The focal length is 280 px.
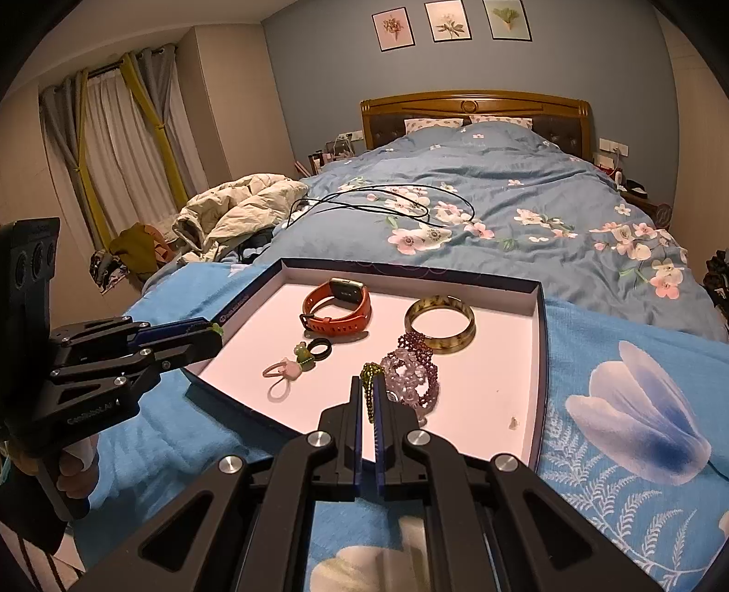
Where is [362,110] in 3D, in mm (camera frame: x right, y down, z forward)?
(-17, -1601, 2052)

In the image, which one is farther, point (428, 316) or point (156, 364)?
point (428, 316)

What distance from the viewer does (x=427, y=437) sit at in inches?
2.95

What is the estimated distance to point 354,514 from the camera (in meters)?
0.13

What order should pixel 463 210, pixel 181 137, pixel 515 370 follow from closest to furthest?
pixel 515 370 < pixel 463 210 < pixel 181 137

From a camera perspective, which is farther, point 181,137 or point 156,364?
point 181,137

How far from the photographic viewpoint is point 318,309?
0.29m

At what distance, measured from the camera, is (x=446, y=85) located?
1.66 m

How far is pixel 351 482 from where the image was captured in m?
0.06

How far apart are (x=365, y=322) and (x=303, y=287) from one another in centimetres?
11.7

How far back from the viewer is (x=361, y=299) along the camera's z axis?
274 mm

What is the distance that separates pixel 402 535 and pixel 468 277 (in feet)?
0.71

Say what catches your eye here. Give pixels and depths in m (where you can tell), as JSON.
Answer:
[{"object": "dark-rimmed tray", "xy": [540, 319], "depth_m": 0.196}, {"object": "olive-green bead bracelet", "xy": [370, 378]}, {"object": "pink hair tie", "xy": [278, 371]}, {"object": "purple bead bracelet", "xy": [414, 374]}, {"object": "brown bangle", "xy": [440, 322]}, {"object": "orange watch", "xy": [338, 307], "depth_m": 0.290}]

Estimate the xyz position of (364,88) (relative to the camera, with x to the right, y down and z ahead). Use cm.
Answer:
(-0.1, -179.9, 196.4)

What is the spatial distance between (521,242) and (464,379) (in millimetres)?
485

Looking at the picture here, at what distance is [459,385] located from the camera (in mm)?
189

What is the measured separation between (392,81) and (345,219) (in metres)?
2.03

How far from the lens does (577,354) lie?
0.591 feet
